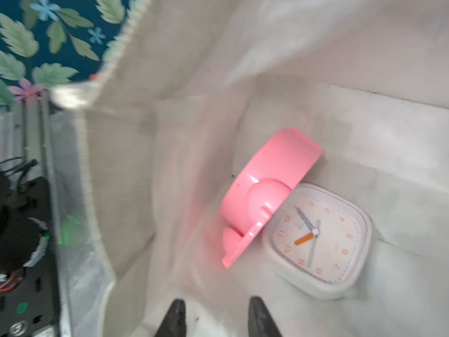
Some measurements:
How far does the white alarm clock sit to either side of the jaws?
=> Right 10.6 centimeters
Compute the distance along the gripper's forward axis from the finger tips to the white alarm clock.
=> 13.3 centimeters
